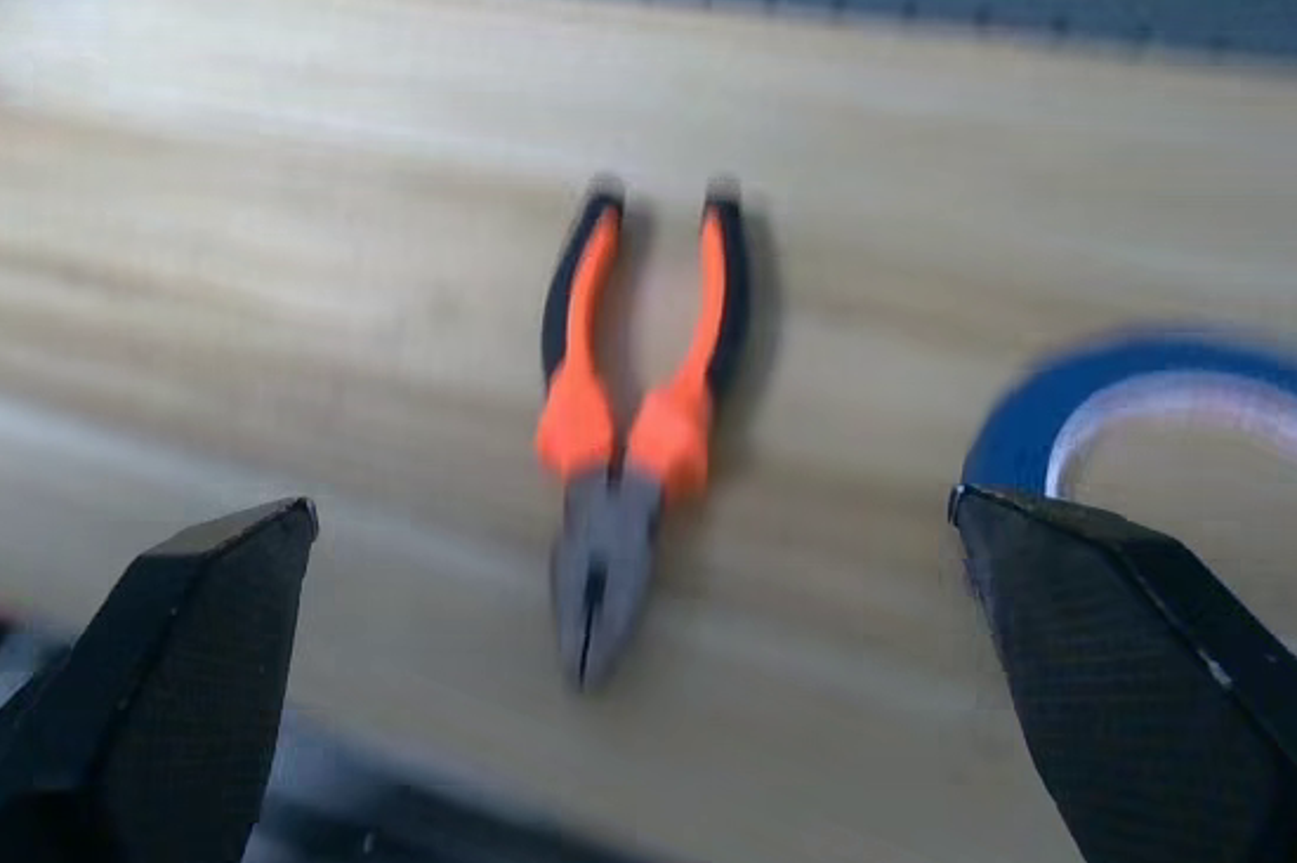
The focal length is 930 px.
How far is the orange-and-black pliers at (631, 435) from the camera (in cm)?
22.0
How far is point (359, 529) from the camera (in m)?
0.235
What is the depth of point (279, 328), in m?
0.273
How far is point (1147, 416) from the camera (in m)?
0.223
